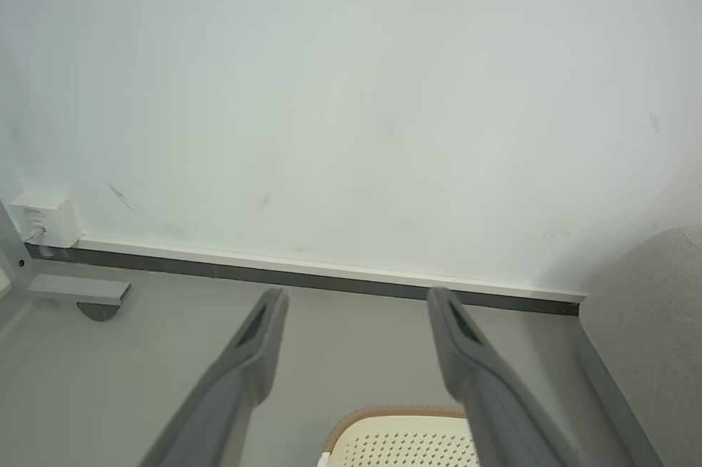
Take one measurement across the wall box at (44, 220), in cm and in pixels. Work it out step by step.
Actual size ≈ 10.5 cm
Edges: (43, 246), (47, 193)
Apparent size = √((47 - 43)² + (246 - 193)²) = 53 px
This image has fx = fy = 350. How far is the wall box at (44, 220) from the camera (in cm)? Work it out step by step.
Distance = focal length · actual size / apparent size = 350 · 10.5 / 53 = 69.3 cm
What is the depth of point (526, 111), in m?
0.545
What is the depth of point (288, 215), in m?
0.677
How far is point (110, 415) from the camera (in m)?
0.521
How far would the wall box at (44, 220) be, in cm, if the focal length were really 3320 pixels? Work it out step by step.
Distance = focal length · actual size / apparent size = 3320 · 10.5 / 53 = 657.7 cm
